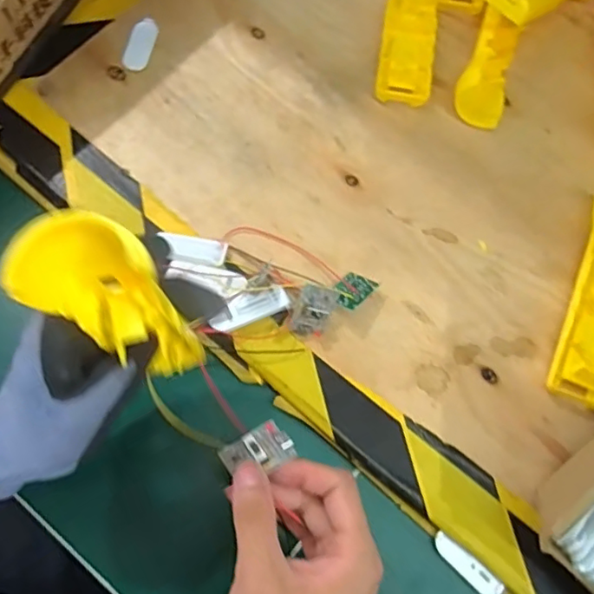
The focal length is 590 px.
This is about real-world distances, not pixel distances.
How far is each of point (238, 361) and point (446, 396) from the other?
5.70 inches

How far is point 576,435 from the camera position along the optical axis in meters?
0.400

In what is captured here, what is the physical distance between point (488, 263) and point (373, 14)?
0.785ft

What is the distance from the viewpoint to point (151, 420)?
401 millimetres

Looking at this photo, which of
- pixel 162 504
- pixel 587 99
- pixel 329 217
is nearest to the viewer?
pixel 162 504

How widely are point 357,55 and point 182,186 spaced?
0.613ft

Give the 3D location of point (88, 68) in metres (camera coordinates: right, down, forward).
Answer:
(-0.168, -0.183, 0.470)

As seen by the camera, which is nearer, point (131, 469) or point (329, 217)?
point (131, 469)

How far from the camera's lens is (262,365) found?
0.402 meters

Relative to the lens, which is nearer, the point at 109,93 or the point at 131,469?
the point at 131,469

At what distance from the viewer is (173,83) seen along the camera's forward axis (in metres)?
0.472

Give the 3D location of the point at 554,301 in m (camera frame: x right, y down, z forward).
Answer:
(0.188, 0.003, 0.439)

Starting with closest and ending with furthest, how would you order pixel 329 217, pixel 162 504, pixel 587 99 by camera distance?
pixel 162 504 < pixel 329 217 < pixel 587 99

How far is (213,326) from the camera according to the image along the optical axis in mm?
392

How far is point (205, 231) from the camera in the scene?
1.421ft

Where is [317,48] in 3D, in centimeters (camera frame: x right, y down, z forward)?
(1.7, -20.8, 49.9)

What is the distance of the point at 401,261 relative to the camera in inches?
17.30

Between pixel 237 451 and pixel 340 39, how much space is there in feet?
1.185

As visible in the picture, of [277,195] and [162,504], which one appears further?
[277,195]

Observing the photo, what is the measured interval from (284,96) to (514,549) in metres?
0.369

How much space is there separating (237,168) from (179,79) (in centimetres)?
9.1

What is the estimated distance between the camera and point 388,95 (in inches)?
18.85

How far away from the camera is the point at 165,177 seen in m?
0.445
